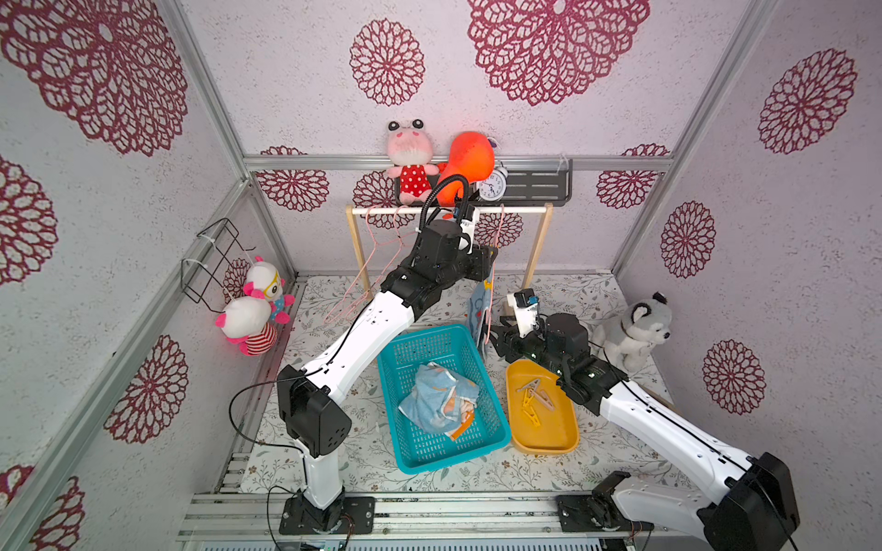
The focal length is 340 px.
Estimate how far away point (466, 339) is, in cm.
94.7
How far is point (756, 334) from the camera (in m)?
0.742
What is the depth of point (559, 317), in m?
0.596
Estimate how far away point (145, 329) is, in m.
0.622
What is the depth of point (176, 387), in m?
0.740
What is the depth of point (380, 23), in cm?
72.4
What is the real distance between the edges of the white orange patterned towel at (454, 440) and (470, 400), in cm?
10.7
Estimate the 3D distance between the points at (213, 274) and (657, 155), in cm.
118.8
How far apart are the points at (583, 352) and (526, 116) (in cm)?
63.3
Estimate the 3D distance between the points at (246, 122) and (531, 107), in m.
0.724
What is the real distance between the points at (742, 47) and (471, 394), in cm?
97.5
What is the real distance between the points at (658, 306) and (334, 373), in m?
0.815
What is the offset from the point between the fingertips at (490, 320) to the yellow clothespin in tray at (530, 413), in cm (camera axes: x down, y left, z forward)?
24.8, -12.5, 12.9
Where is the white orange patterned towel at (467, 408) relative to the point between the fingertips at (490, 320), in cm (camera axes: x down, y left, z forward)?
23.4, 4.0, 12.7
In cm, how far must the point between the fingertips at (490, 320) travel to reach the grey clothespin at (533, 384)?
29.9
